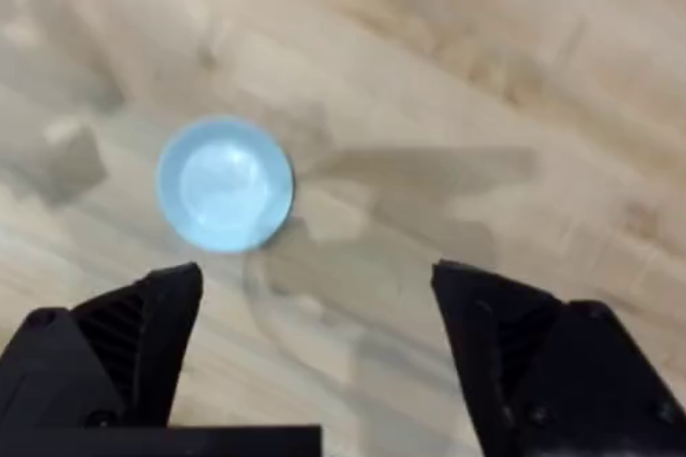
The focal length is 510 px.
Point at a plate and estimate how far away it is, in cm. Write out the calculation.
Position in the image: (222, 164)
Edge pixels: (158, 185), (291, 185)
Size in the image = 291 - 158 = 133 px
Real size: about 11.3 cm
Distance from the camera = focal length * real size / size in the image = 510 * 11.3 / 133 = 43.3 cm
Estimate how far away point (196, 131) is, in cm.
41.9
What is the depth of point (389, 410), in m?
0.460
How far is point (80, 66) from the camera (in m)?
0.419
